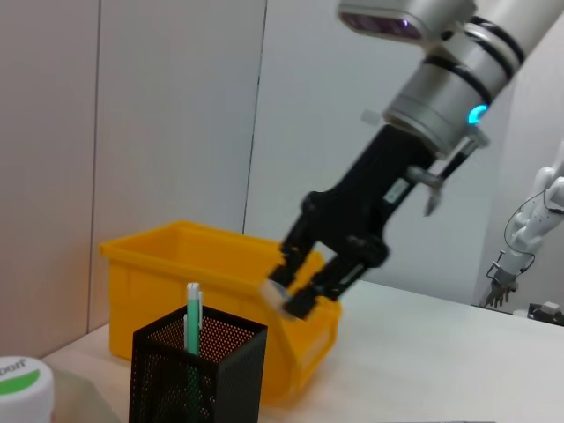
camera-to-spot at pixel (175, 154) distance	27.8 inches
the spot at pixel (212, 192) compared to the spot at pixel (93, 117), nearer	the spot at pixel (93, 117)
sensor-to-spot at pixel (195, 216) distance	31.1 inches
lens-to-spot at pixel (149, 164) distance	25.7 inches
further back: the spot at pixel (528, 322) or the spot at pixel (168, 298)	the spot at pixel (528, 322)
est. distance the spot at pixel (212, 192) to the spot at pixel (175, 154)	5.4 inches
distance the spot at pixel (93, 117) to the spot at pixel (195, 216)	10.8 inches
